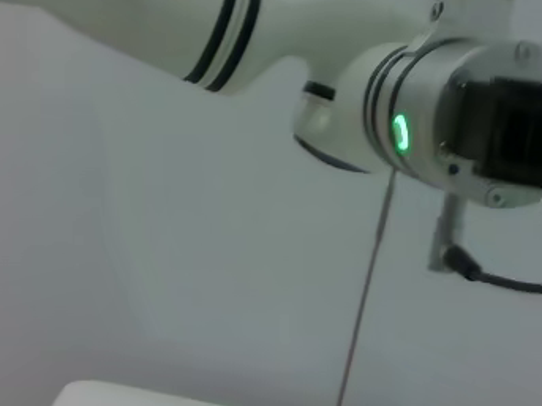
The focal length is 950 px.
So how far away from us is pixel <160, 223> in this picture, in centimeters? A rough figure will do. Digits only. 75
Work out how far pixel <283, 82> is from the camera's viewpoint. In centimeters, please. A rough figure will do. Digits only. 73
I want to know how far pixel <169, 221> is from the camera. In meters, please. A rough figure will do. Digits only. 0.75
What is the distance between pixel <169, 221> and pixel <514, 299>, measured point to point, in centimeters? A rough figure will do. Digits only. 28
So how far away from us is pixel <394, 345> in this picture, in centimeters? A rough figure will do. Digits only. 77
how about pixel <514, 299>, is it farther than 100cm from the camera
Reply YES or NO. NO
